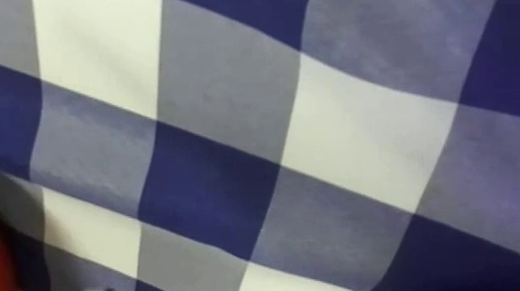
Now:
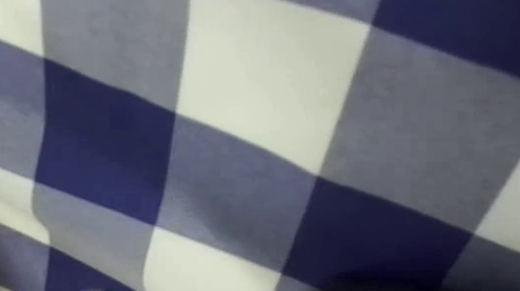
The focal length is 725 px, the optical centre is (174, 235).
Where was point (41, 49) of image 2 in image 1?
[154, 113]
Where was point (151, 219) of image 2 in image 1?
[247, 254]
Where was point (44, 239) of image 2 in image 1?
[133, 273]
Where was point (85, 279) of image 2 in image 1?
out of view
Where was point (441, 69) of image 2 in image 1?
out of view
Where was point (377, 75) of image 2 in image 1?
[464, 135]
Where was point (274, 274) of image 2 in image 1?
out of view
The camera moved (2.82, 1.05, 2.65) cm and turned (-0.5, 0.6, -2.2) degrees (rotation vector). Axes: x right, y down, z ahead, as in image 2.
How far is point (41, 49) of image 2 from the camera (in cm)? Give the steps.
Match in image 1: (154, 113)
Lens distortion: small
Without the rotation = (154, 113) rotated by (0.5, -0.6, 2.2) degrees = (151, 106)
Parallax in x = 151 − 41 = 110 px
Pixels from centre = 151 − 174 = -23 px
Depth = (focal length × move right − pixels from centre × move ahead) / parallax = (725 × 2.82 − (-23) × 2.65) / 110 = (2044.5 − (-60.95)) / 110 = 2105.45 / 110 = 19.1 cm
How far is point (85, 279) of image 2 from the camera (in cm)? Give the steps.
Match in image 1: out of view, so can't triangulate
Depth by eye ≈ 26.5 cm
